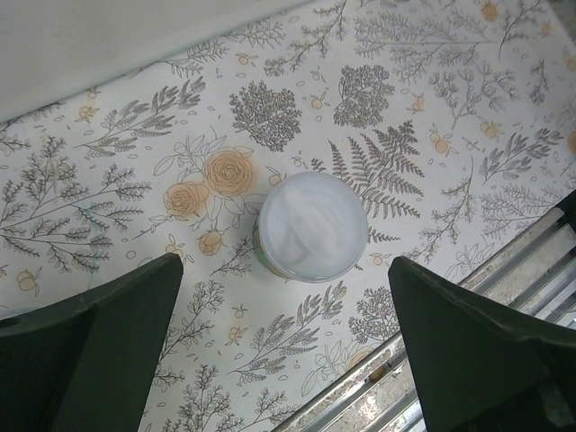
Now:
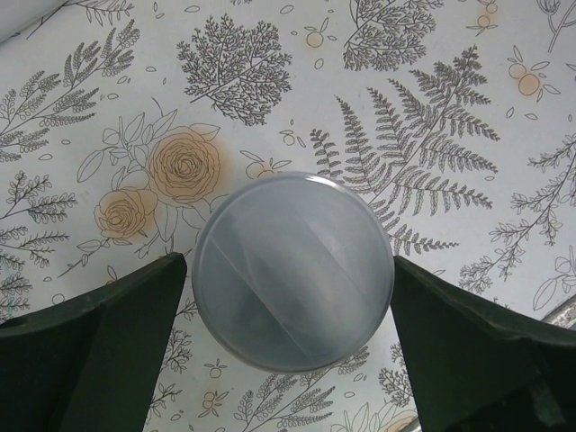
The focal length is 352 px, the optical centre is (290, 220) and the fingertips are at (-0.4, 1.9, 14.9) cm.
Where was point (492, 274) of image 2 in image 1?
[420, 259]
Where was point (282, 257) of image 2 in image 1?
[311, 216]
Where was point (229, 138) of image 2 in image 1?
[259, 157]
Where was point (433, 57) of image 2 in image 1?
[387, 123]
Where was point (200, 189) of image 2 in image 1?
[238, 188]
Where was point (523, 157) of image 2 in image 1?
[438, 189]
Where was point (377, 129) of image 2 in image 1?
[352, 162]
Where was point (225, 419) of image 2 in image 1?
[243, 347]
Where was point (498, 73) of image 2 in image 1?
[424, 137]
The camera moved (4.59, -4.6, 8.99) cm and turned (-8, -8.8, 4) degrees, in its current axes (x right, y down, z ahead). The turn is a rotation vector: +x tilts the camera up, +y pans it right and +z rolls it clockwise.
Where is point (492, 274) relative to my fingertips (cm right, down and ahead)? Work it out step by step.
Match in image 1: (420, 259)
Lens distortion: small
Without the rotation = (420, 259) rotated by (8, 8.8, -4) degrees = (486, 199)
Disparity in y = 199 - 274 = -75 px
Pixels from centre = 199 - 220 = -21 px
Depth = (focal length · move down - pixels from centre · move ahead) / disparity = (352 · (-4.6) - (-21) · 8.99) / (-75) = (-1619.2 - (-188.79)) / (-75) = -1430.41 / (-75) = 19.1 cm
Right of the camera = (x - centre x) · depth / focal length = (492 - 290) · 19.1 / 352 = 11.0 cm
Down from the camera = (y - centre y) · depth / focal length = (274 - 220) · 19.1 / 352 = 2.9 cm
Offset = (right, down, depth) - fingertips = (11.0, 2.9, 19.1) - (-0.4, 1.9, 14.9) = (11.4, 1.0, 4.2) cm
Would the fingertips close on that exact spot? no
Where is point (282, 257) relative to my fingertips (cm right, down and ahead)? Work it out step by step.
Match in image 1: (311, 216)
Lens distortion: small
Without the rotation = (311, 216) rotated by (8, 8.8, -4) degrees = (365, 162)
Disparity in y = 162 - 257 = -95 px
Pixels from centre = 162 - 220 = -58 px
Depth = (focal length · move down - pixels from centre · move ahead) / disparity = (352 · (-4.6) - (-58) · 8.99) / (-95) = (-1619.2 - (-521.42)) / (-95) = -1097.78 / (-95) = 11.6 cm
Right of the camera = (x - centre x) · depth / focal length = (282 - 290) · 11.6 / 352 = -0.3 cm
Down from the camera = (y - centre y) · depth / focal length = (257 - 220) · 11.6 / 352 = 1.2 cm
Offset = (right, down, depth) - fingertips = (-0.3, 1.2, 11.6) - (-0.4, 1.9, 14.9) = (0.1, -0.7, -3.3) cm
Would the fingertips close on that exact spot? no
